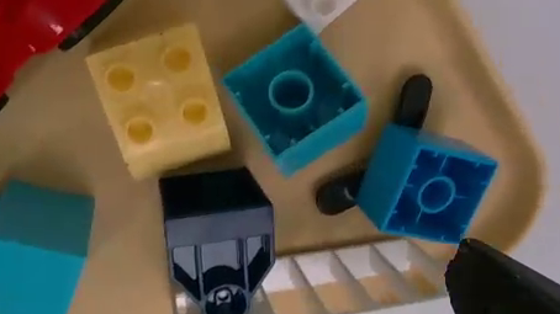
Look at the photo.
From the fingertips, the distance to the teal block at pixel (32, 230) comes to 7.2 cm.
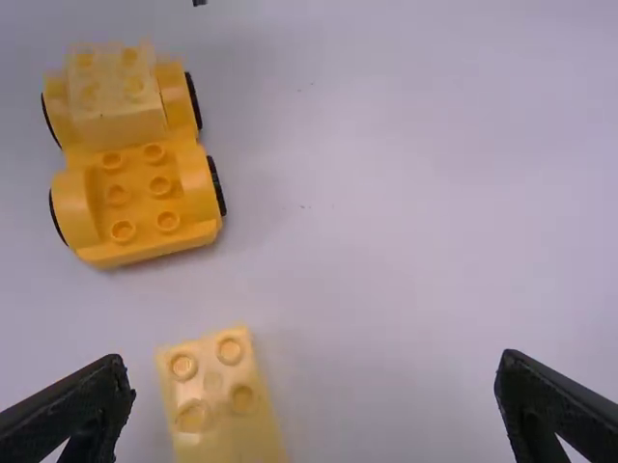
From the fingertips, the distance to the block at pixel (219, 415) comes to 4.5 cm.
